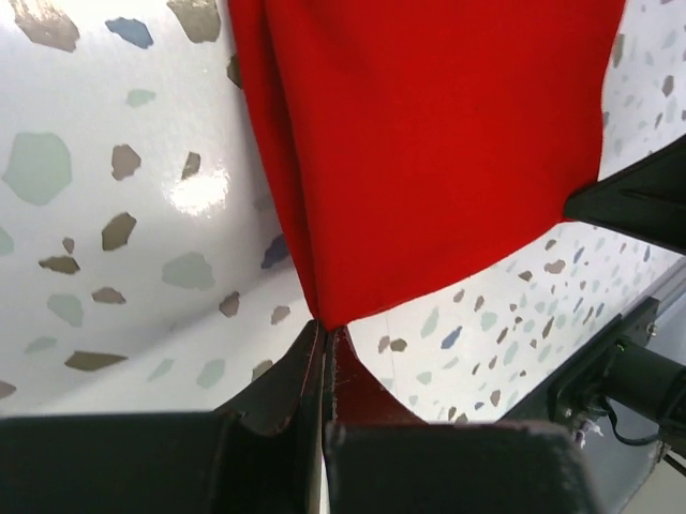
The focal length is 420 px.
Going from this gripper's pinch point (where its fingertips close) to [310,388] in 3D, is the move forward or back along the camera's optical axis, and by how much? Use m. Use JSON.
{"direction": "back", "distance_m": 0.061}

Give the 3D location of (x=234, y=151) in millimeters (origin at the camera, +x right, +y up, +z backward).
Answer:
(-42, 39, -150)

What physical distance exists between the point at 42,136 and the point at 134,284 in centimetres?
5.3

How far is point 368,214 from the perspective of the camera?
18.0 cm

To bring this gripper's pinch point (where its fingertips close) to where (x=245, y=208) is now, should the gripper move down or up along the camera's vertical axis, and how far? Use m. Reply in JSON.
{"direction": "up", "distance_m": 0.044}

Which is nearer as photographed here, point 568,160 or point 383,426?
point 383,426

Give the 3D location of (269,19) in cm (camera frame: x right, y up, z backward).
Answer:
(-2.6, 7.9, -13.6)

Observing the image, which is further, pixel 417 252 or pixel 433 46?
pixel 417 252

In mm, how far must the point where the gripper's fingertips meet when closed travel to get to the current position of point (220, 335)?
51

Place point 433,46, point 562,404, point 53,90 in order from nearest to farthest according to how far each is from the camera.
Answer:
point 53,90 → point 433,46 → point 562,404

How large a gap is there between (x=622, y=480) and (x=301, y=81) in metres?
0.844

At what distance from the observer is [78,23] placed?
113mm

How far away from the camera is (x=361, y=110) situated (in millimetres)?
166

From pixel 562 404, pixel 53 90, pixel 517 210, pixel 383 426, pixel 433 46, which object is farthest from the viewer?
pixel 562 404

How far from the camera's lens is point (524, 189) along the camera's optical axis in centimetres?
23.7

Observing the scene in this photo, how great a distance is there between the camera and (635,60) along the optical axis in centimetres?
28.9

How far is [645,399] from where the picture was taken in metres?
0.389

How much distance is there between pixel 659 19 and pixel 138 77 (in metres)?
0.344

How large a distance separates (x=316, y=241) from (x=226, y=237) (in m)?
0.034

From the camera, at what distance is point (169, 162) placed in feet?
0.454

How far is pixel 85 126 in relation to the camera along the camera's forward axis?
122mm

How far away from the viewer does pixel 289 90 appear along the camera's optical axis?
14.4 cm

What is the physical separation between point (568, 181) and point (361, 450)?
0.269 metres

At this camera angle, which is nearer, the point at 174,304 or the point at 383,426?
the point at 383,426

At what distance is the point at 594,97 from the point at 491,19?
100mm

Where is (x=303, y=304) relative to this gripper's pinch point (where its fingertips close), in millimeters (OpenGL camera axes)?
(-13, 4, -43)

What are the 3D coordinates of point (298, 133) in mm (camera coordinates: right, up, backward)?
(-18, 46, -150)
